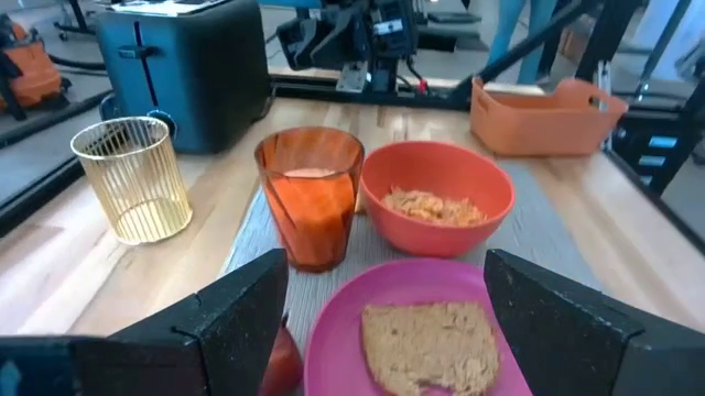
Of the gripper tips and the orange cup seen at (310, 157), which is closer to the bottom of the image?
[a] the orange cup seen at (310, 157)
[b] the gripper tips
[b]
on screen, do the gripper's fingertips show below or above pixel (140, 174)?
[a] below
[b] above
[a]
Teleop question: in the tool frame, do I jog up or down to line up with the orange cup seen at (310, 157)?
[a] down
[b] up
[a]
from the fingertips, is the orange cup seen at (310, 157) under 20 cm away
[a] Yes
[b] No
[b]
